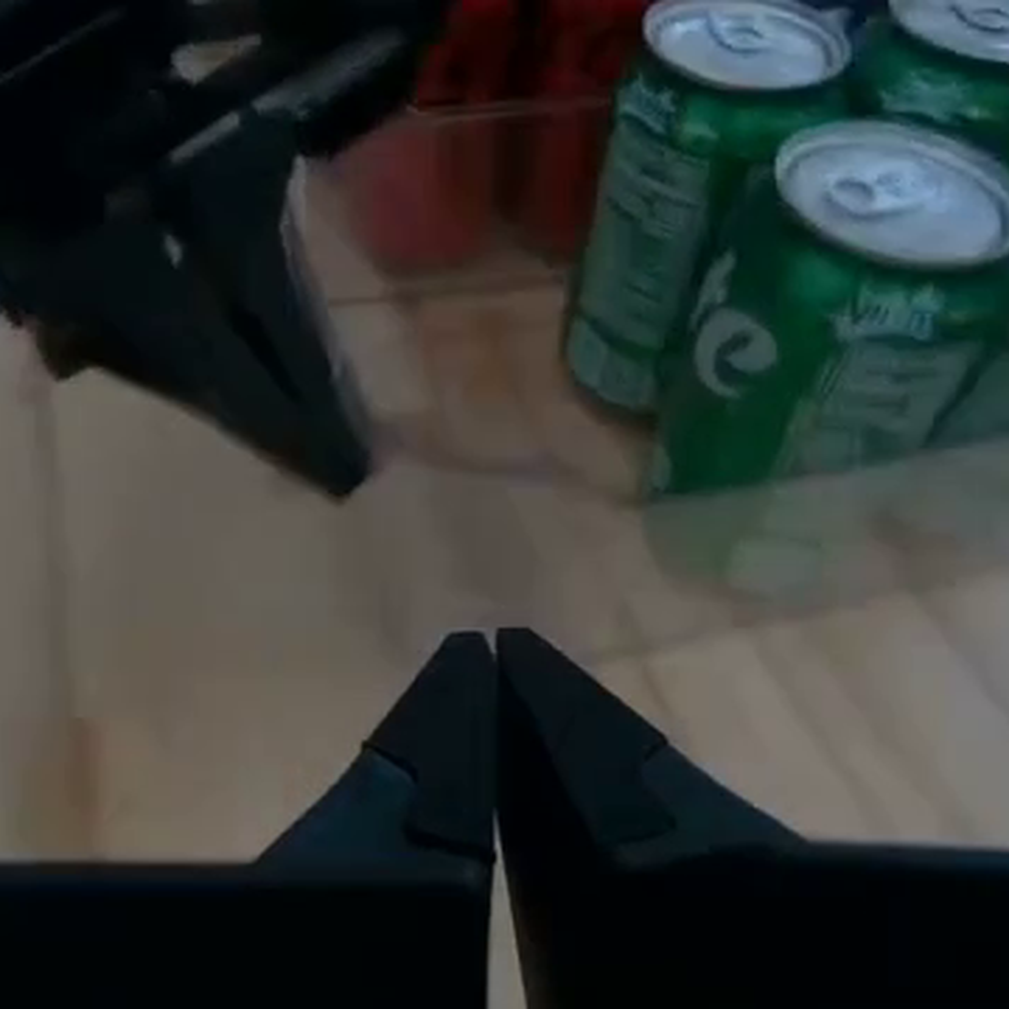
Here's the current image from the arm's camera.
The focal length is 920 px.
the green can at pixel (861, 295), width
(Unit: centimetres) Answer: Maybe 6.8 centimetres.
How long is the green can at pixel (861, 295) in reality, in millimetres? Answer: around 99 millimetres
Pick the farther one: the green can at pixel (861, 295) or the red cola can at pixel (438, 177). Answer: That's the red cola can.
